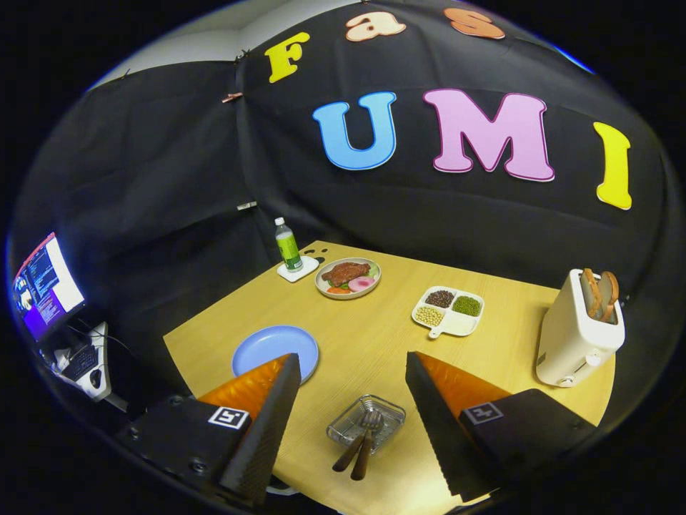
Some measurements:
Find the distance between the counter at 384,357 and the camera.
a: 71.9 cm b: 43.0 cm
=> b: 43.0 cm
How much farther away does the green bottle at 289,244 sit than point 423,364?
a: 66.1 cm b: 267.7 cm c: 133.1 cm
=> a: 66.1 cm
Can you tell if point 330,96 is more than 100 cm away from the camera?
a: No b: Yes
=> a: No
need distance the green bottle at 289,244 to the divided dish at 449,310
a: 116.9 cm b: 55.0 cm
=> b: 55.0 cm
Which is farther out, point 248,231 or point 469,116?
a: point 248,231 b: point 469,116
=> a: point 248,231
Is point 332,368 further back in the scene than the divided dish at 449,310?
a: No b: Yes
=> a: No
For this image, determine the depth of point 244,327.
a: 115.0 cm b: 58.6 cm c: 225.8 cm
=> b: 58.6 cm
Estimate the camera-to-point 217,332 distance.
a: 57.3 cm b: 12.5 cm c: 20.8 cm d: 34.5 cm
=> a: 57.3 cm
